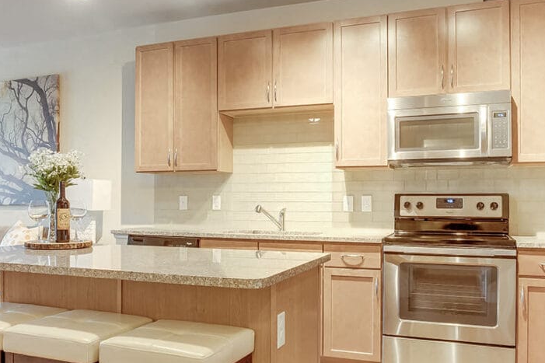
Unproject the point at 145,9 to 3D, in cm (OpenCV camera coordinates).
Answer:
(-102, -137, 447)

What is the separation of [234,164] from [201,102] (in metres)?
0.58

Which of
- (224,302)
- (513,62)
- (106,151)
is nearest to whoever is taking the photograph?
(224,302)

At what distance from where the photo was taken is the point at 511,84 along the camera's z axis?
11.8 feet

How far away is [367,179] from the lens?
13.7 ft

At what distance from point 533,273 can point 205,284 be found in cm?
236

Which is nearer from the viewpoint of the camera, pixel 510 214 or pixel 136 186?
pixel 510 214

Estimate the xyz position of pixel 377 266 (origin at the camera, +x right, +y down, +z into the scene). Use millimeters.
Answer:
(654, 537, 3632)

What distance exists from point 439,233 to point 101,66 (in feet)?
10.7

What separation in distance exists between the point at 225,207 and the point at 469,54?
6.95 feet

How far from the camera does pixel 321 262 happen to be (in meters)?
2.33

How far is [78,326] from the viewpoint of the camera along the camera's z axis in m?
1.89

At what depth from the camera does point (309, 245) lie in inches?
148

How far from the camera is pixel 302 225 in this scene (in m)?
4.37

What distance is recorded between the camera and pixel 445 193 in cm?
396

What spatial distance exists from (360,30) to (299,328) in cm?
233

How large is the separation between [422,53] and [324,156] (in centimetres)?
102

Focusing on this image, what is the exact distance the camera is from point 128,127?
5.00 metres

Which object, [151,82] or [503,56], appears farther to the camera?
[151,82]

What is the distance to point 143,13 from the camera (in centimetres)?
457

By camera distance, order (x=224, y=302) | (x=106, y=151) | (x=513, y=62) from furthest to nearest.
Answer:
(x=106, y=151)
(x=513, y=62)
(x=224, y=302)

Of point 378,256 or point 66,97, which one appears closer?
point 378,256

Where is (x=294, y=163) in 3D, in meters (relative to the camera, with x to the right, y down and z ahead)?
(0.16, -0.14, 4.39)
